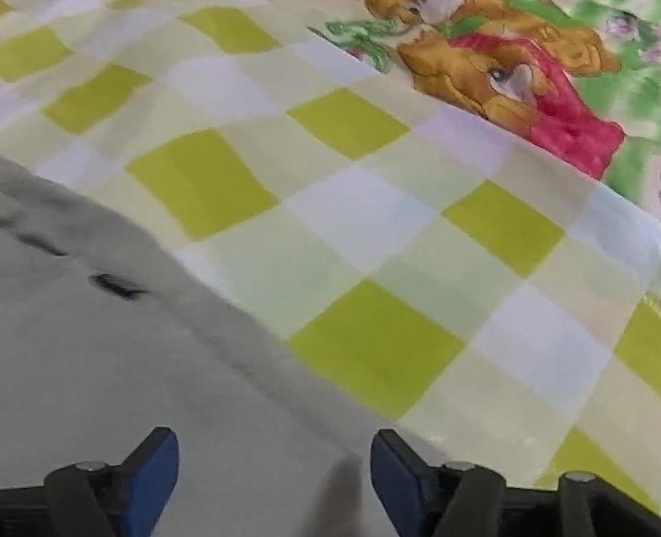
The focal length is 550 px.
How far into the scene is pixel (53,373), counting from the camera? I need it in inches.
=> About 6.9 in
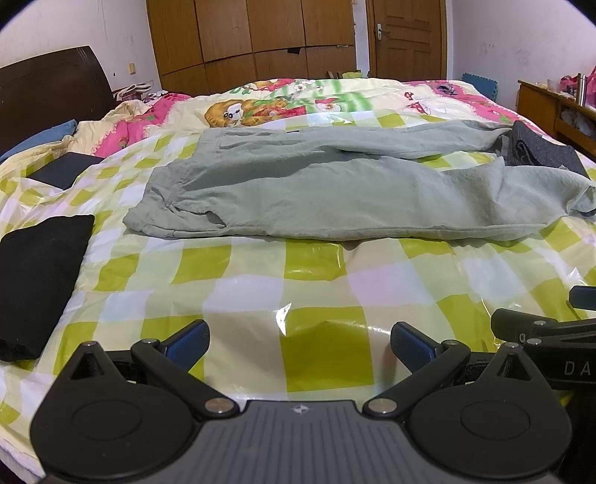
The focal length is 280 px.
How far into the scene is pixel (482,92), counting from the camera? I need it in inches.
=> About 71.6 in
